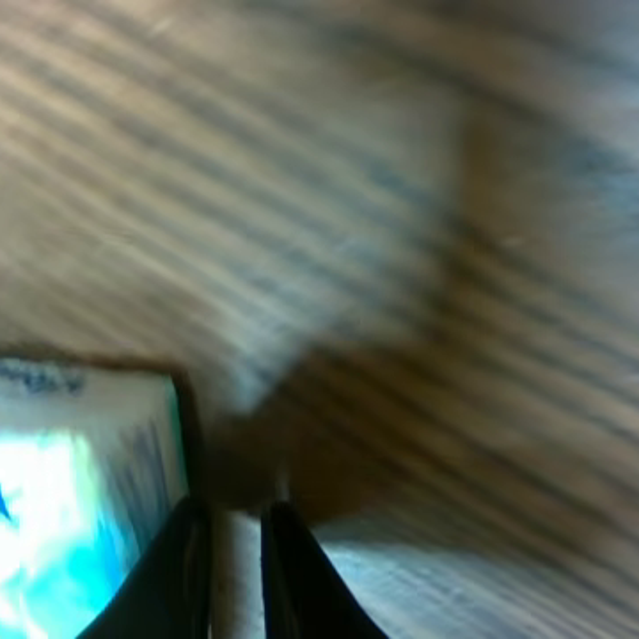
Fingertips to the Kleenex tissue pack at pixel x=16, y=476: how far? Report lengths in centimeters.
3.6 centimeters
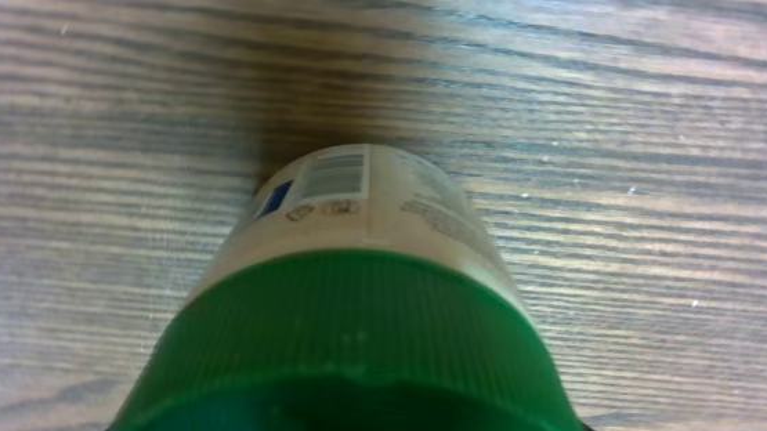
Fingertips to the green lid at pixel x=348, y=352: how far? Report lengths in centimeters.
4.9 centimeters
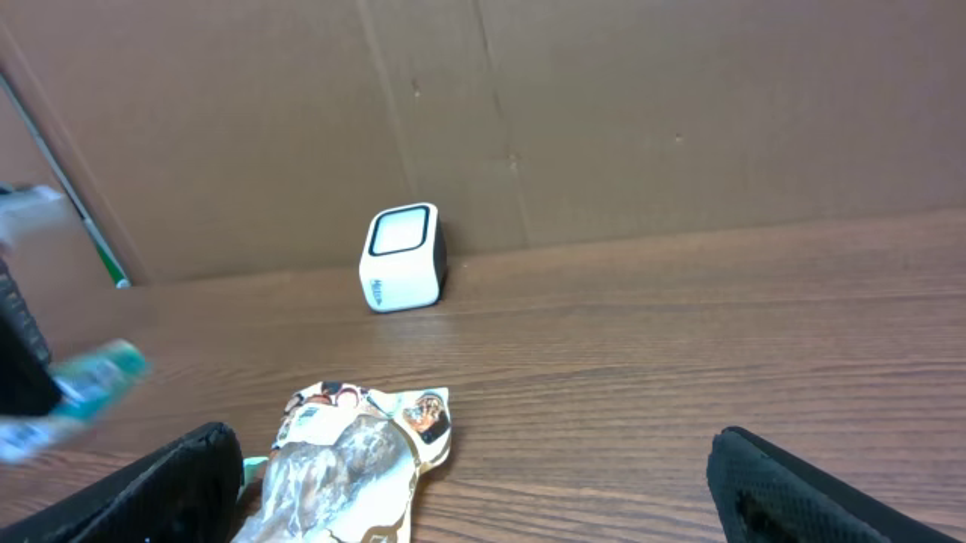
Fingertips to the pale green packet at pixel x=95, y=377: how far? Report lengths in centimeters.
31.2 centimeters
